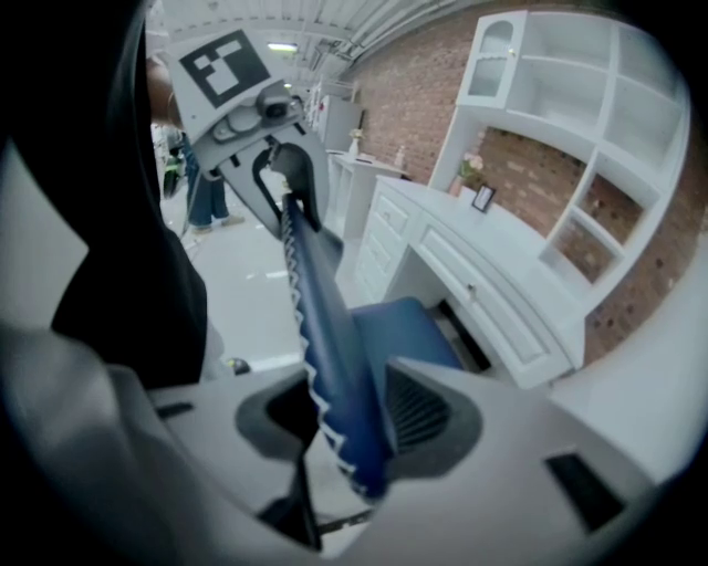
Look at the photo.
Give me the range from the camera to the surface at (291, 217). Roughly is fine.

5 inches

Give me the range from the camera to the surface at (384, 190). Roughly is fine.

30 inches

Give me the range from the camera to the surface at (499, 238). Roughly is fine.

20 inches

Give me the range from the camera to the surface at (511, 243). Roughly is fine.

20 inches

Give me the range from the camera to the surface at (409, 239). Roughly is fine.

25 inches

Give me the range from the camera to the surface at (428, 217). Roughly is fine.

21 inches

